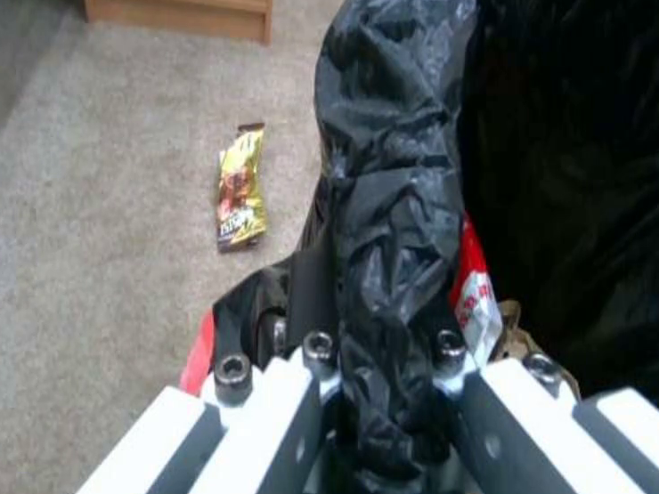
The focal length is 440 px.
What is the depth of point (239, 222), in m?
0.646
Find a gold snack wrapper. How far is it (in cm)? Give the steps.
Pixel: (241, 189)
Edge pixels: (238, 131), (242, 246)
Apparent size = √((242 - 238)² + (246 - 131)²) = 115 px
True size ≈ 17.8 cm
Depth = focal length · true size / apparent size = 440 · 17.8 / 115 = 68.1 cm
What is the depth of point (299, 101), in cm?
87.4
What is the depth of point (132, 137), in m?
0.729
